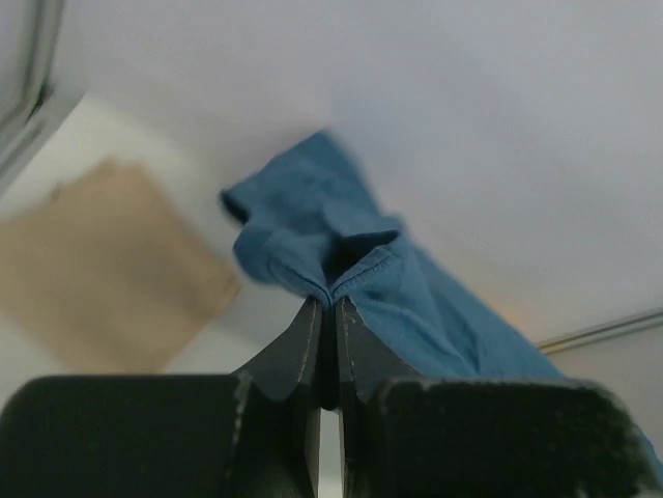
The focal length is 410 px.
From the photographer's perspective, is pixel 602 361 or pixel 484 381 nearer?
pixel 484 381

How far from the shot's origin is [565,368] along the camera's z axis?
1047 mm

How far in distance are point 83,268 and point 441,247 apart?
1.949 feet

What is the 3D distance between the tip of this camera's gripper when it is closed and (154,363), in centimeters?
42.4

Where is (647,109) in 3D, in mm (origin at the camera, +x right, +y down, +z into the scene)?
(400, -187, 515)

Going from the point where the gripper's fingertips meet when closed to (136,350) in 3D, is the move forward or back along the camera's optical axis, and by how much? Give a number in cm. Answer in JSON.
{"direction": "forward", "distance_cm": 33.9}

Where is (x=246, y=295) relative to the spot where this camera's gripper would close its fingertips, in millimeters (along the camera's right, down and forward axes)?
(-134, 43, 468)

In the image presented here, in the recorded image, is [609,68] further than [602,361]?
No

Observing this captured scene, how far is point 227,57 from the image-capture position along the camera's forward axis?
1.757 ft

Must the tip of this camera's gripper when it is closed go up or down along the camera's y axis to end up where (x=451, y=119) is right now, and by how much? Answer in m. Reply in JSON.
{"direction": "up", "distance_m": 0.205}

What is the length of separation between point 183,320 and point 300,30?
1.297 feet

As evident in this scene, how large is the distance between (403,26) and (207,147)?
0.362 meters

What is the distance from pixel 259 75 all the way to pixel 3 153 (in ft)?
1.133

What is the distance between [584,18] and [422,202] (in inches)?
13.11

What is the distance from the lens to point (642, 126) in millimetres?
534

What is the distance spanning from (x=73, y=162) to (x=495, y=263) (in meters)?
0.738

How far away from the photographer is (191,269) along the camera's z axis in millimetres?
572

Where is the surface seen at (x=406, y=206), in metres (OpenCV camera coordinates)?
(0.125, -0.085, 0.711)

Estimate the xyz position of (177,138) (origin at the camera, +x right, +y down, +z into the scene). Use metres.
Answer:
(-0.257, -0.191, 0.660)

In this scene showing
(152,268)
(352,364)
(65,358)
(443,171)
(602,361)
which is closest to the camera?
(352,364)

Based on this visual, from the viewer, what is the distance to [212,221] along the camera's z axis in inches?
25.26

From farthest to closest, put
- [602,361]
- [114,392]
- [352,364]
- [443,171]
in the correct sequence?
[602,361] > [443,171] > [352,364] > [114,392]

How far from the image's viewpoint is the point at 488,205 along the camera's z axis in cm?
68.3

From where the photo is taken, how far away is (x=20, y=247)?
464mm

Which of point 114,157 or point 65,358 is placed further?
point 114,157

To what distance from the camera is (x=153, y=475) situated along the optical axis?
2.9 cm

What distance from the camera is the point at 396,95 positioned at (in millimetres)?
545
